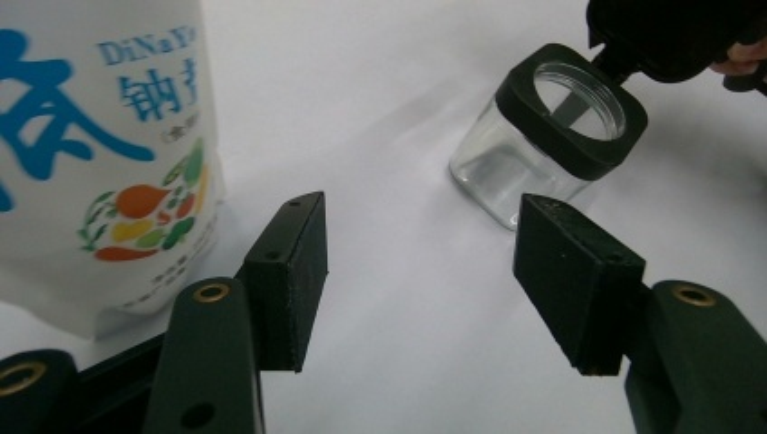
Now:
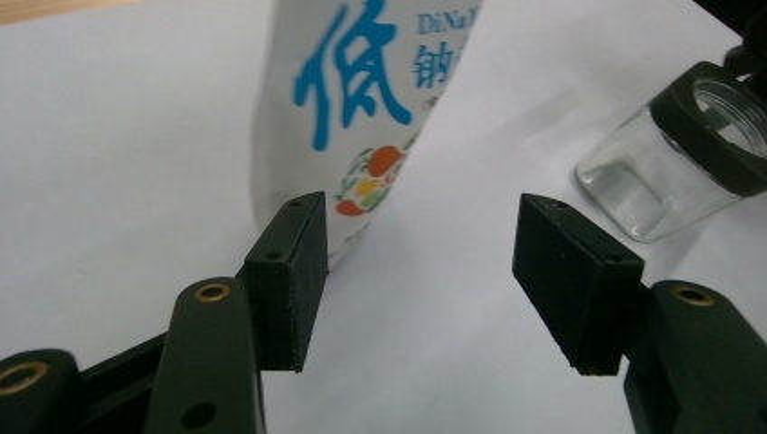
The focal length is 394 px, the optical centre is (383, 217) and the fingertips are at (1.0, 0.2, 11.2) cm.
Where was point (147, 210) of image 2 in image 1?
out of view
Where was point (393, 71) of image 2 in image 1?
[94, 109]
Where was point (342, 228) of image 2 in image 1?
[136, 271]
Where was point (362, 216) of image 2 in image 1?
[157, 255]
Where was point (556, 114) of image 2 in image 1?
[433, 106]
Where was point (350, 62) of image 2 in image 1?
[7, 110]
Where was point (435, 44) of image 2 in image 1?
[139, 73]
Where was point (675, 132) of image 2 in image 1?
[520, 124]
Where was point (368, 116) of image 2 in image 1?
[83, 160]
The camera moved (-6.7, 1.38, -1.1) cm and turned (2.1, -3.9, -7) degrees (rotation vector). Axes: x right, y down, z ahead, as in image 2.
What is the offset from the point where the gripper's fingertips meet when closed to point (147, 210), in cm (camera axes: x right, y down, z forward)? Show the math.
Match in image 1: out of view, so can't triangulate
Depth by eye ~ 18.2 cm
Right of the camera = (x - centre x) * depth / focal length = (147 - 383) * 18.2 / 394 = -10.9 cm
Down from the camera = (y - centre y) * depth / focal length = (210 - 217) * 18.2 / 394 = -0.3 cm
Offset = (right, down, depth) - fingertips = (-10.9, -0.3, 18.2) - (1.0, 0.2, 11.2) = (-11.9, -0.5, 7.0) cm
Would the fingertips close on that exact spot? no
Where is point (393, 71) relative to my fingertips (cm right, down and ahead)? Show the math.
Match in image 1: (94, 109)
Lens distortion: small
Without the rotation = (94, 109) rotated by (-2.1, 3.9, 7) degrees = (149, 98)
Parallax in x = 149 - 393 = -244 px
Pixels from centre = 149 - 383 = -234 px
Depth = (focal length * move right - pixels from centre * move ahead) / parallax = (394 * (-6.7) - (-234) * (-1.1)) / (-244) = (-2639.8 - 257.4) / (-244) = -2897.2 / (-244) = 11.9 cm
Right of the camera = (x - centre x) * depth / focal length = (393 - 383) * 11.9 / 394 = 0.3 cm
Down from the camera = (y - centre y) * depth / focal length = (71 - 217) * 11.9 / 394 = -4.4 cm
Offset = (right, down, depth) - fingertips = (0.3, -4.4, 11.9) - (1.0, 0.2, 11.2) = (-0.7, -4.6, 0.7) cm
Would the fingertips close on that exact spot? no
